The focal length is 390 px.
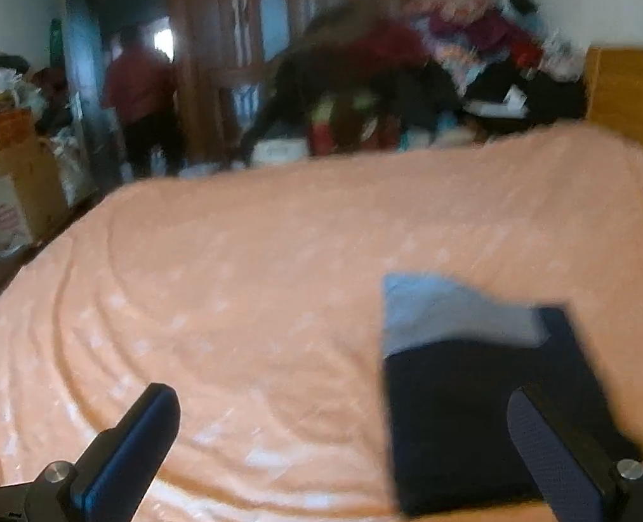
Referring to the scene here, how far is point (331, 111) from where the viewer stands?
171.4 cm

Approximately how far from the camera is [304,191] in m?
1.09

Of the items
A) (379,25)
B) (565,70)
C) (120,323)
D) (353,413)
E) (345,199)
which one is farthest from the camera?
(379,25)

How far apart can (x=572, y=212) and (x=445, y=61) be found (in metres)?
1.12

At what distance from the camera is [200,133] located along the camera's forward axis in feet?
6.97

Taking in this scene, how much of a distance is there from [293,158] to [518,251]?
1266 millimetres

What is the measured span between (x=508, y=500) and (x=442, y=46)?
1823 millimetres

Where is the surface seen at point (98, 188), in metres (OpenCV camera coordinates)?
(-1.398, -0.464, 2.133)

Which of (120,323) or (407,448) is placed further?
(120,323)

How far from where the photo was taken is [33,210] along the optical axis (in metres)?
1.45

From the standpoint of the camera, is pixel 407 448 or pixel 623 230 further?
pixel 623 230

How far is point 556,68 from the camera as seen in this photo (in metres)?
1.28

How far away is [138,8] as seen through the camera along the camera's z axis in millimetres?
2087

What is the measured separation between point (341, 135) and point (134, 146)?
1.48 m

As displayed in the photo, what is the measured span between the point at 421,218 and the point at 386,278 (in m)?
0.30

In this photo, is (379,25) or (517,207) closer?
(517,207)

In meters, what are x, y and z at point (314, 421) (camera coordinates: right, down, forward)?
(-0.009, 0.171, 0.394)

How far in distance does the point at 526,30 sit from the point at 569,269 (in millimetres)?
1521

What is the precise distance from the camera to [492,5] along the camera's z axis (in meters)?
1.52

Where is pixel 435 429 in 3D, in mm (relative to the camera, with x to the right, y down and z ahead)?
(109, 163, 342)

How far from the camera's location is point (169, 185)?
1.29 meters

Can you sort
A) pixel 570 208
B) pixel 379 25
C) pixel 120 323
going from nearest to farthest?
pixel 120 323, pixel 570 208, pixel 379 25

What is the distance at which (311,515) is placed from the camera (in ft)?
0.97
